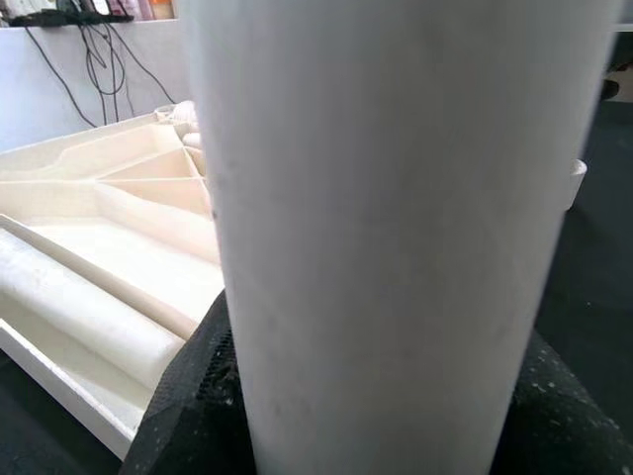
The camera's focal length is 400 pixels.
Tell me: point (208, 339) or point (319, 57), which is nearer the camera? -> Should be point (319, 57).
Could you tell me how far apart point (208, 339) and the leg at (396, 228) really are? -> Roughly 36 mm.
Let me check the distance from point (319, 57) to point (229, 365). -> Straight line: 45 mm.
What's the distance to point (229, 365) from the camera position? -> Estimated at 61 mm.
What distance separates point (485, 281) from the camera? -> Looks like 52 mm.
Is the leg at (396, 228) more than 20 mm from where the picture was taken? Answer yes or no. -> yes
